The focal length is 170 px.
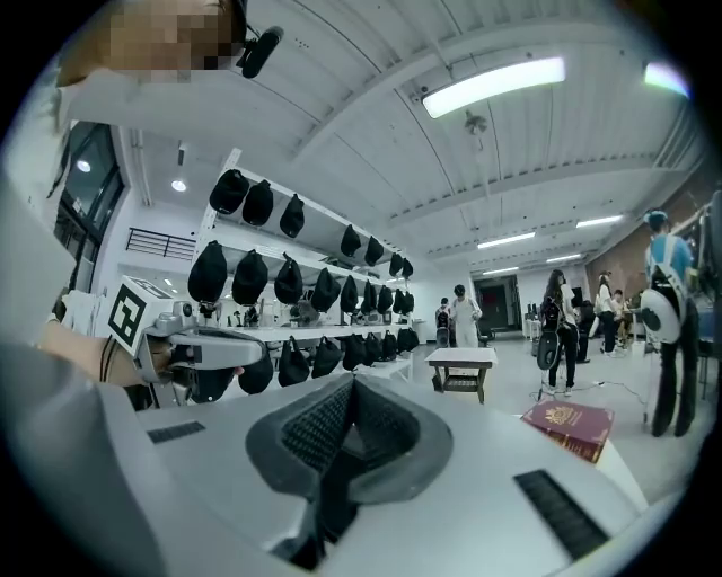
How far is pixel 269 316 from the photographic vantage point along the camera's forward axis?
787 millimetres

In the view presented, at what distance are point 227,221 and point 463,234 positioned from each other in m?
4.158

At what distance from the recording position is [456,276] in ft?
15.073

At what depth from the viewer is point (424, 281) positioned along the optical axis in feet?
16.753

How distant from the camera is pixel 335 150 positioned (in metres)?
1.578

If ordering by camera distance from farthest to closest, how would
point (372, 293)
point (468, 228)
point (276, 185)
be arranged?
point (468, 228)
point (372, 293)
point (276, 185)

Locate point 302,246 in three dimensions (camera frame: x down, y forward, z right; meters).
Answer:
(-0.428, 1.606, -0.548)

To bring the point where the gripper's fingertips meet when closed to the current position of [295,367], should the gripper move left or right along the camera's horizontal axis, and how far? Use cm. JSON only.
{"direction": "left", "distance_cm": 30.7}

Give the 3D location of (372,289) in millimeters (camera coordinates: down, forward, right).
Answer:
(-5, 1353, 114)

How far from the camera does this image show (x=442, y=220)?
290.1 cm

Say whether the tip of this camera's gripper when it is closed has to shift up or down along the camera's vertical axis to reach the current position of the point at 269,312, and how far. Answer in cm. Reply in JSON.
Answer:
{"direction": "down", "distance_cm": 6.1}

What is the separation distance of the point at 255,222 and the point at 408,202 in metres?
2.416

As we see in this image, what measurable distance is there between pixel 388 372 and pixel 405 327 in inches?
21.81

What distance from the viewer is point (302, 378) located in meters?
0.773

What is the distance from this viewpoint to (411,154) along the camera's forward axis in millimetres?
1626

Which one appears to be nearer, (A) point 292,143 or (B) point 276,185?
(B) point 276,185

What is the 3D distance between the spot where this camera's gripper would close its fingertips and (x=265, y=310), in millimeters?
796

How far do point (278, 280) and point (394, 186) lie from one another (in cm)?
216.2

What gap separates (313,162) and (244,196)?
1488mm

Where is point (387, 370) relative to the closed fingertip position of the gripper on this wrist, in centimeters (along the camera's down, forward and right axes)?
(68.1, 134.8, 27.0)

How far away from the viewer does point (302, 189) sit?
2.137m

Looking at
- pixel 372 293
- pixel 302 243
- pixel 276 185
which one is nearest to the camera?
pixel 276 185

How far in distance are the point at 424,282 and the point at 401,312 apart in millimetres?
3748

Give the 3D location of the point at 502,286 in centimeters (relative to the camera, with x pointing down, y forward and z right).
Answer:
(-8.5, 415.0, 424.2)

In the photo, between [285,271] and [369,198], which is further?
[369,198]

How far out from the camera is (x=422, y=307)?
507.8 cm

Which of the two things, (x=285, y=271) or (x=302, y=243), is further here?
(x=302, y=243)
